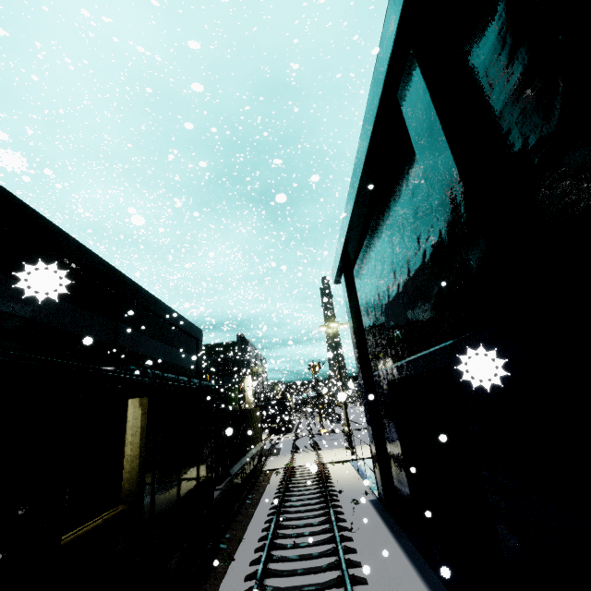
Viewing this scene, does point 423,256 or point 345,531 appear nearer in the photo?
point 423,256

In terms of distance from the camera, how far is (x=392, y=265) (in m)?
9.05

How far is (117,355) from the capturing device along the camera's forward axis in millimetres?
13336

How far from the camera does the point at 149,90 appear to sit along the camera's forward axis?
5.88 meters

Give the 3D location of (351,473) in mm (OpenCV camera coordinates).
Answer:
(3317, 10556, 17547)

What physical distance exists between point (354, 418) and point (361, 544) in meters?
54.4

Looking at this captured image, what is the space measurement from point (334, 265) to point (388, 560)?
36.4 feet

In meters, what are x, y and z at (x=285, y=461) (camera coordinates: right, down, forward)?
(-0.75, 12.82, 22.86)

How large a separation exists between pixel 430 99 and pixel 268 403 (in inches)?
1796

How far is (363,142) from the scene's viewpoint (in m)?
7.78

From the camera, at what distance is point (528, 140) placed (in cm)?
372

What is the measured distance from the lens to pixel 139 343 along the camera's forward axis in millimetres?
15734

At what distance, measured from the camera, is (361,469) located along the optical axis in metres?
18.0

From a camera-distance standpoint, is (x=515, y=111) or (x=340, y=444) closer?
(x=515, y=111)

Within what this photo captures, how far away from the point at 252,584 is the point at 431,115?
11010 mm

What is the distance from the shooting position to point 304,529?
1026cm

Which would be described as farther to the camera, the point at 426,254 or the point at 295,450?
the point at 295,450

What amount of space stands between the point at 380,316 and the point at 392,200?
168 inches

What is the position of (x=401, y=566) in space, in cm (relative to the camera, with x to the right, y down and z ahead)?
(271, 696, 759)

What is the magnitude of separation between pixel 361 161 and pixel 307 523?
1218 cm

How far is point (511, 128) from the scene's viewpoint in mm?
3977

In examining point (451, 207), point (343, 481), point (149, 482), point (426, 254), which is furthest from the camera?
point (343, 481)

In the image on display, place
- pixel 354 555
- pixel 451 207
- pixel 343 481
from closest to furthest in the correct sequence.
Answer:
pixel 451 207
pixel 354 555
pixel 343 481
